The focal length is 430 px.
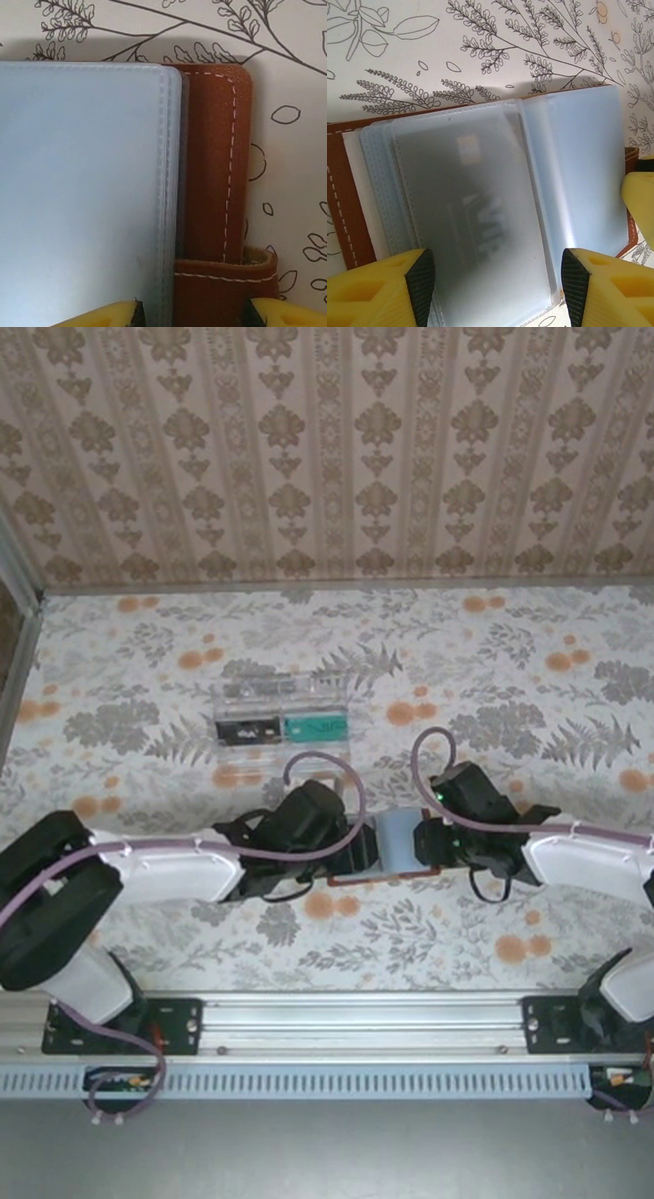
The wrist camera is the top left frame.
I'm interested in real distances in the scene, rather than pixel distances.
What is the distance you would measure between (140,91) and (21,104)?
2.9 centimetres

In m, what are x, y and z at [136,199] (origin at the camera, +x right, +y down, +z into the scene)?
(-0.006, 0.008, 0.093)

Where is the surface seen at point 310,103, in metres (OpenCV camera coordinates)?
(0.033, -0.013, 0.094)

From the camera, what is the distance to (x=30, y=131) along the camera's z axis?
10.0cm

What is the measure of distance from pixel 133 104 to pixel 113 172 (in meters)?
0.01

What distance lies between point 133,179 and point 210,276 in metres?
0.03

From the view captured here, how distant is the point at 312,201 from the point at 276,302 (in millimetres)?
24

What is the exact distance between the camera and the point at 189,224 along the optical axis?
0.10 metres

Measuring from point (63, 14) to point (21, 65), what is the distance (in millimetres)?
23

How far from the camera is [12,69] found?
102 millimetres

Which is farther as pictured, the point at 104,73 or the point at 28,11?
the point at 28,11

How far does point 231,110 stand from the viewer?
0.09 meters

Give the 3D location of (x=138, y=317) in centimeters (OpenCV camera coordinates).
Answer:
(-0.5, 3.0, 8.6)

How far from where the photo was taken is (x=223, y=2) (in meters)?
0.10

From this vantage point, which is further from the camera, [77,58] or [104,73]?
[77,58]

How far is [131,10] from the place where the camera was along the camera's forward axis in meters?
0.11

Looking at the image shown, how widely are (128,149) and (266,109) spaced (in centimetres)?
3.3

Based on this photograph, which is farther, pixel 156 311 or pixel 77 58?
pixel 77 58

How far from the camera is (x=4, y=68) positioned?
0.10 meters

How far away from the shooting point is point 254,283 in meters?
0.09

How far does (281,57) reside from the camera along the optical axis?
0.10 m
